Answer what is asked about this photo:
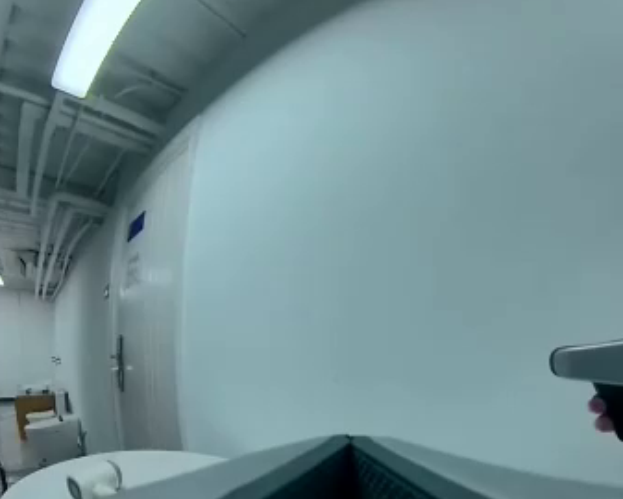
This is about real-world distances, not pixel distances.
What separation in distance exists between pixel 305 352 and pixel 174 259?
765 millimetres

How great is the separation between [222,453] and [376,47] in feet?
4.185

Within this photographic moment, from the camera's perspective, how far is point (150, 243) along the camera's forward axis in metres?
1.324

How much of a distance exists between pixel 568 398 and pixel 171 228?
1390 mm

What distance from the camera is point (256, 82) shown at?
102.6cm

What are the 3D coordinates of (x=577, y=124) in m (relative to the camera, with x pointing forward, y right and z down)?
(0.358, 0.457, -0.246)

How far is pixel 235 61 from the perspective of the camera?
1204 mm

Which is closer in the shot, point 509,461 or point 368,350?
point 509,461

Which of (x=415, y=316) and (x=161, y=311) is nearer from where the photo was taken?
(x=415, y=316)

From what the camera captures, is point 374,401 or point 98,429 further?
point 98,429

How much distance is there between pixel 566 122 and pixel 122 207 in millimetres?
2250

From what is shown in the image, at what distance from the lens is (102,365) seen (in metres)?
1.674

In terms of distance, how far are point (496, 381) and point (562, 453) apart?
0.168 metres

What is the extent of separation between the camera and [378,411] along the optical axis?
0.472 m

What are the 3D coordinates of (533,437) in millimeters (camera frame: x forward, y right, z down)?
(295, 349, 288)

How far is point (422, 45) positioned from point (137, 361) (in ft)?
5.552

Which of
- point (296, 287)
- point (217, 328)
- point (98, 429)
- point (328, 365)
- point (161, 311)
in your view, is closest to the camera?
point (328, 365)

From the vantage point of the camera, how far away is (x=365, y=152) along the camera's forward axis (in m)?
0.628

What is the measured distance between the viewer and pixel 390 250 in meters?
0.535

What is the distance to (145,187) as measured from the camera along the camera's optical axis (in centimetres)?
156.8

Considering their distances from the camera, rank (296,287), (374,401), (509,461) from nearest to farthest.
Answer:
1. (509,461)
2. (374,401)
3. (296,287)

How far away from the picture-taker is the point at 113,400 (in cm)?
145.8

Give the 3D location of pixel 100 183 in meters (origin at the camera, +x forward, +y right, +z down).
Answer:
(2.010, -1.677, -0.567)
